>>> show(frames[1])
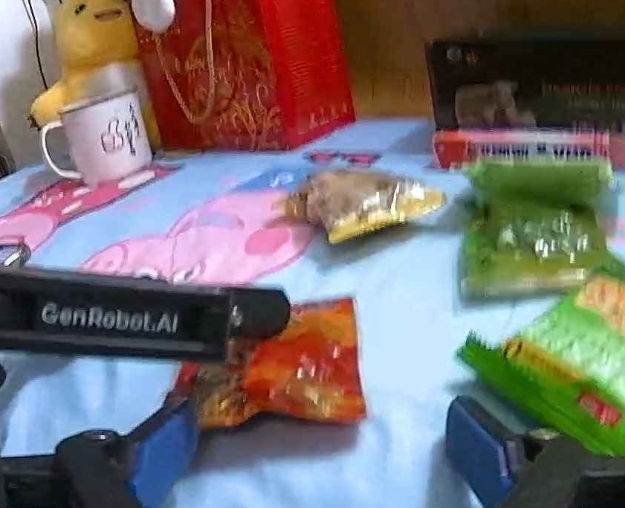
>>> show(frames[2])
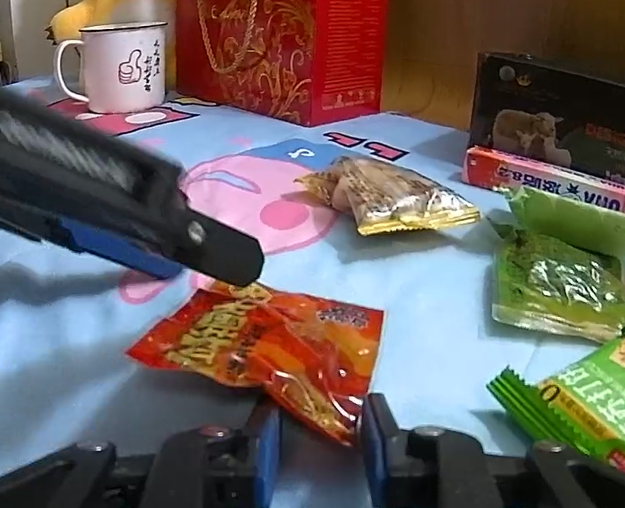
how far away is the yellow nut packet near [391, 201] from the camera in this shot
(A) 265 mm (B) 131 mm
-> A
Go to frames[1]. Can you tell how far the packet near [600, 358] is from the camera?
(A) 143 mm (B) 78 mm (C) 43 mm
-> A
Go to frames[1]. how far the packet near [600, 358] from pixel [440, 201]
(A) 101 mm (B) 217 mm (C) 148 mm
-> C
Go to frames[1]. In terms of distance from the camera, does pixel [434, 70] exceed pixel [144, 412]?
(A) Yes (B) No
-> A
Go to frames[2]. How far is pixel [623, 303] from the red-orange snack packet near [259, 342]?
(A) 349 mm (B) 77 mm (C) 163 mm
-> C
